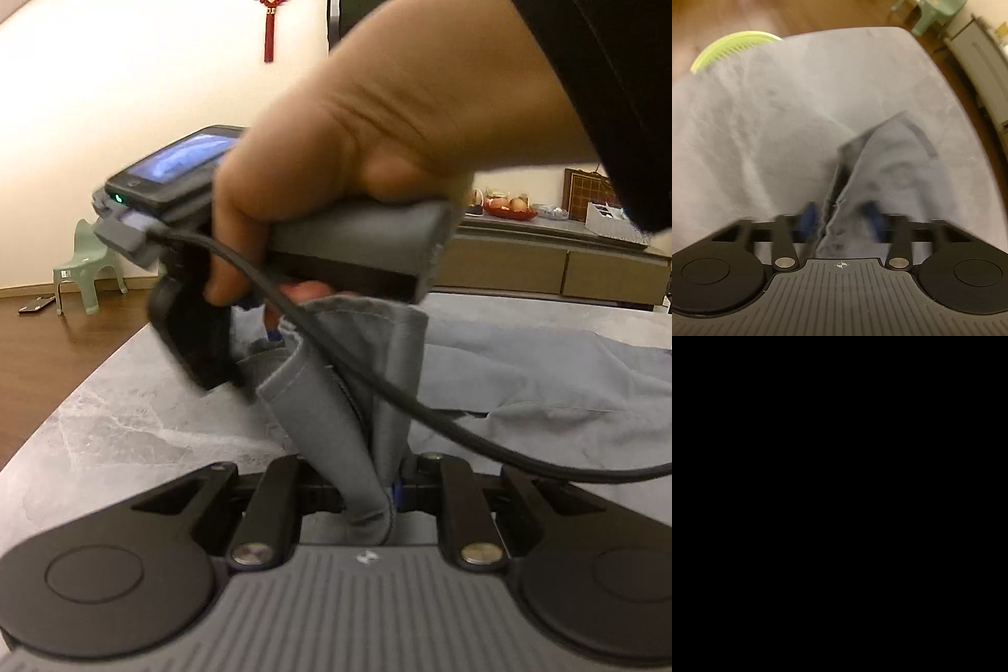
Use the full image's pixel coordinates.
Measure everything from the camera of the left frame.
Question: What depth does the camera see the grey table seen at (124, 413) at? Tell me briefly.
Answer: Somewhere near 0.30m.

Question: Camera distance of the surface at (450, 260)? Tell me briefly.
Answer: Roughly 1.38m from the viewpoint.

Question: Between the grey garment seen at (573, 383) and the surface at (313, 47), which is nearer the lens? Tell me briefly.
Answer: The grey garment seen at (573, 383) is nearer the lens.

Question: ok so the surface at (634, 294) and the surface at (133, 277), which one is further away from the camera in this shot
Tell me briefly.
Answer: The surface at (133, 277) is further away.

Question: Is the surface at (412, 588) less than 0.03m from the camera?
Answer: no

Question: Judge whether the surface at (333, 25) lies more than 2m away from the camera.
Answer: no

Question: Guess how far the surface at (80, 358) is from the lens. Tell me briefly.
Answer: I'd estimate 1.42m.

Question: How far is the grey table seen at (124, 413) from the grey garment seen at (573, 383)? Tell me briefly.
Answer: Approximately 0.43m.

